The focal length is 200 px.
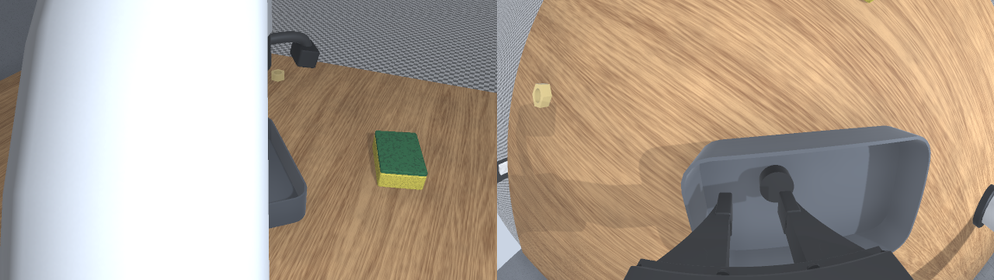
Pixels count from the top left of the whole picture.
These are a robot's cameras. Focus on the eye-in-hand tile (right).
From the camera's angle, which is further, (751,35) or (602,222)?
(602,222)

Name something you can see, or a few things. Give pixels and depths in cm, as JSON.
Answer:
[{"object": "cap", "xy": [774, 182], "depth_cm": 14.1}, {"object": "nut", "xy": [544, 95], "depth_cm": 13.3}, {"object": "tray", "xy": [824, 185], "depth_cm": 15.7}]

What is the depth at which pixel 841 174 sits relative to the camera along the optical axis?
15.5cm

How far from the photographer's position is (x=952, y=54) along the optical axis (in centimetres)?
12.4

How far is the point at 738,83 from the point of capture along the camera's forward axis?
142 millimetres

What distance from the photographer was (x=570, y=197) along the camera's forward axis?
0.173m

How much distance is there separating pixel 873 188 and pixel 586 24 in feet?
1.048

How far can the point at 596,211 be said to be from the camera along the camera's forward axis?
175 millimetres

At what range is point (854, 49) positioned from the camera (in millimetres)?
133

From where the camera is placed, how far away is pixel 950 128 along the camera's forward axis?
0.474ft

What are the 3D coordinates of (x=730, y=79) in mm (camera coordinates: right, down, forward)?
(-11, -44, 142)

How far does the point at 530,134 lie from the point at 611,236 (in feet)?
0.590

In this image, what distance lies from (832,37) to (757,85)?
2.83 inches

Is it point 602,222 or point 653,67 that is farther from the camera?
point 602,222

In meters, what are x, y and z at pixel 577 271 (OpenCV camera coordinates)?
(-0.308, 0.241, 0.216)

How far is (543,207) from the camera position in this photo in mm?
183

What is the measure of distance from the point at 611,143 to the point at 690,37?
0.116 m
